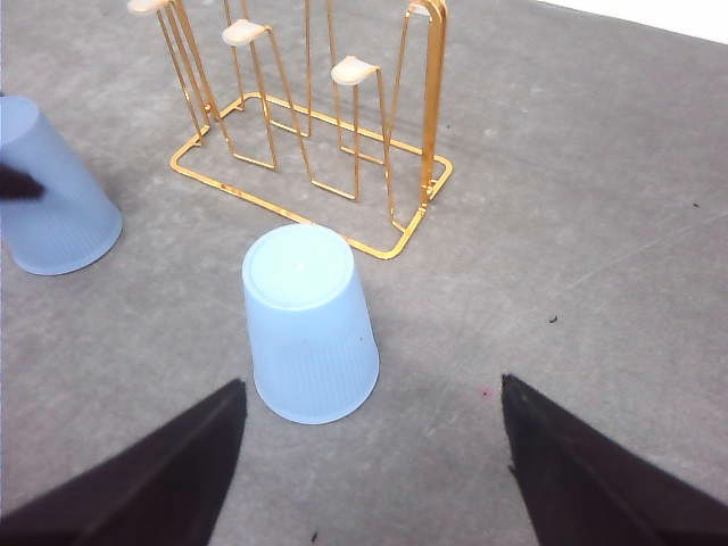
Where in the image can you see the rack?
(307, 125)

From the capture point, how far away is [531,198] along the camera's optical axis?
43.7 centimetres

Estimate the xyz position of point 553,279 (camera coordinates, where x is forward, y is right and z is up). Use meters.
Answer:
(0.386, 0.135, -0.006)

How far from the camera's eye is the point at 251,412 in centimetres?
32.4

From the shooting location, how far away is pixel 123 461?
0.279ft

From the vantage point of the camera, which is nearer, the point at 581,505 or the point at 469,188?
the point at 581,505

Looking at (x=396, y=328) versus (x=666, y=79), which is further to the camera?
(x=666, y=79)

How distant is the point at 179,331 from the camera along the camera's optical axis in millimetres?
359

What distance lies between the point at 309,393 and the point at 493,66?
0.426 m

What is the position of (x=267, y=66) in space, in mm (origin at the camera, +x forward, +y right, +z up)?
(557, -114, 221)

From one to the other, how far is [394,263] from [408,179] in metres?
0.095

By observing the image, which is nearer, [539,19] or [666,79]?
[666,79]

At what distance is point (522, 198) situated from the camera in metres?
0.437

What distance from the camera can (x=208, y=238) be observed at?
0.411 meters

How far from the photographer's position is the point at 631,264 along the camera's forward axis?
39.5 cm

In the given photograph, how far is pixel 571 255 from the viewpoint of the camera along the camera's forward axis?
1.313 feet

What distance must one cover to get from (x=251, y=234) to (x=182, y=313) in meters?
0.084

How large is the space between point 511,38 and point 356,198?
0.313m
